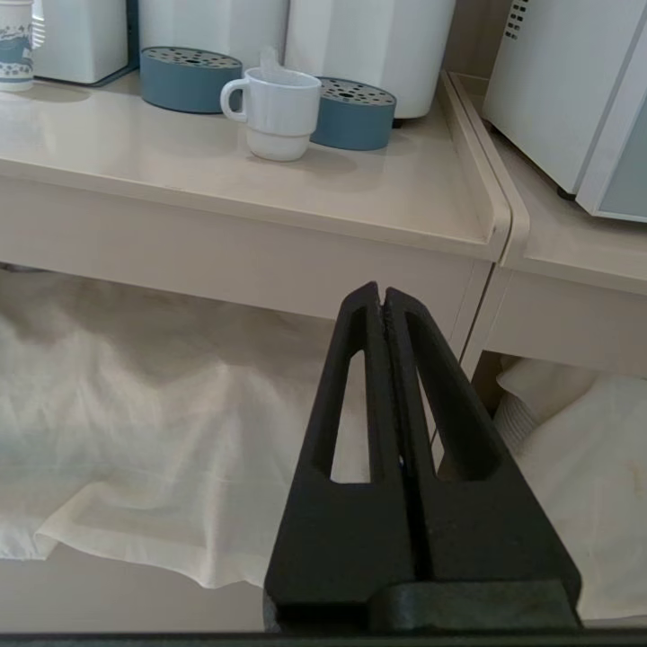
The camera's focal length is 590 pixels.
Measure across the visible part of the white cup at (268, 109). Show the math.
Physical size ≈ 9.0 cm
Edges: (262, 157), (274, 70)
Apparent size = √((274 − 262)² + (157 − 70)²) = 88 px
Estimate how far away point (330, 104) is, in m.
0.624
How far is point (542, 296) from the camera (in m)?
0.512
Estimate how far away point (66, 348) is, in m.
0.755
